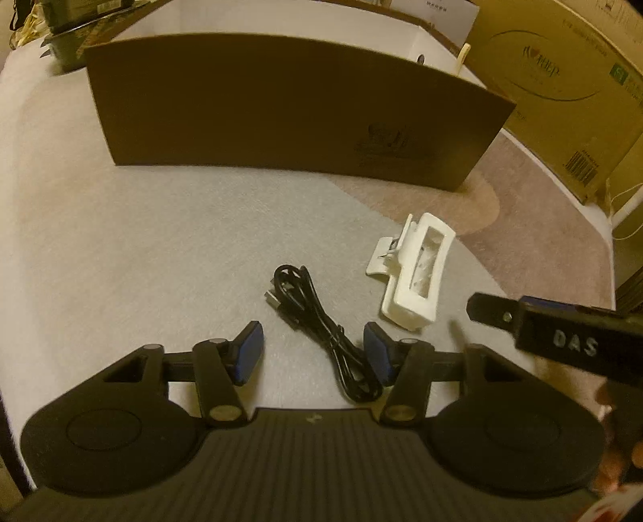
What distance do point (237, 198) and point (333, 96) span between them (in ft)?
0.348

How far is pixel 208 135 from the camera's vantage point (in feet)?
0.689

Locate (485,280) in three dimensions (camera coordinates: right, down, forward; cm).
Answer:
(15.1, 2.3, 23.4)

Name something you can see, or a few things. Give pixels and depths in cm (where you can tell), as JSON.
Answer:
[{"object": "counter", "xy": [161, 249], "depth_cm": 19.2}, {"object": "clip", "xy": [412, 273], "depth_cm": 18.7}, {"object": "bundled black cable", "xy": [322, 321]}, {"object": "brown box", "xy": [281, 113], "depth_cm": 19.9}]

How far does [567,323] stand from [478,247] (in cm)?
16.6

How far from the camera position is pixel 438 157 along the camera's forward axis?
243mm

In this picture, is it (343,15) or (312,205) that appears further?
(343,15)

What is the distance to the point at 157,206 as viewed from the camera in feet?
0.686

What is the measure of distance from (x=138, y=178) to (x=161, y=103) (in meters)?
0.073

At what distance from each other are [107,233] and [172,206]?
57mm

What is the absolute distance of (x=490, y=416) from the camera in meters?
0.052

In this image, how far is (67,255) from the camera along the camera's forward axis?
0.565ft

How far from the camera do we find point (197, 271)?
7.47 inches

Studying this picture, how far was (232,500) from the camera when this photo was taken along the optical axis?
36 millimetres

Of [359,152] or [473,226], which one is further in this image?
[473,226]

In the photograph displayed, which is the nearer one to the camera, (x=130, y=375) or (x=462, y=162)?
(x=130, y=375)

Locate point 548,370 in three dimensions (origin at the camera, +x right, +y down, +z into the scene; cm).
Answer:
(21.4, 10.6, 19.6)

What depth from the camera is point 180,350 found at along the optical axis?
16.1cm
